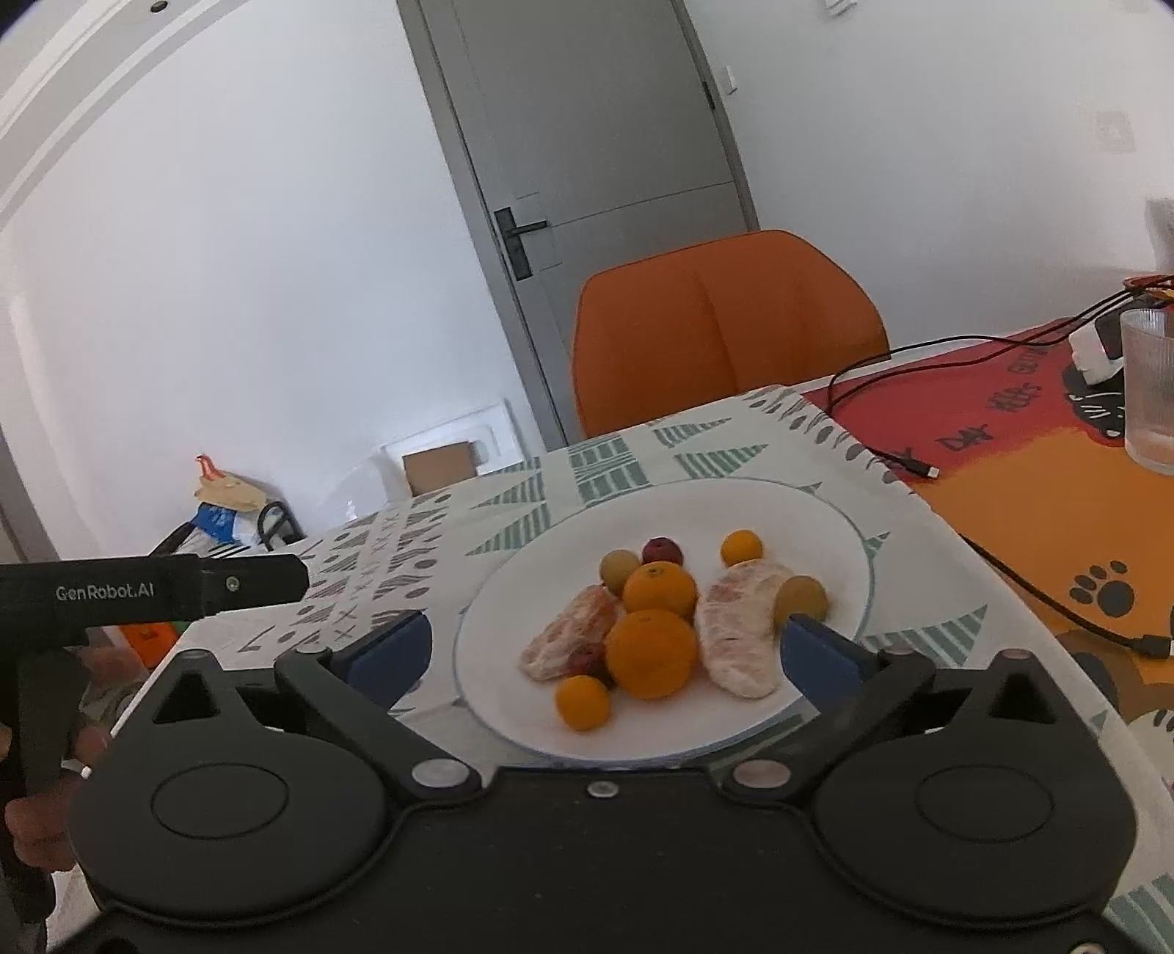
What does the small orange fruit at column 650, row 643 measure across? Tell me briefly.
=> 1.6 inches
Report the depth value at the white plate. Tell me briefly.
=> Its depth is about 10.8 inches.
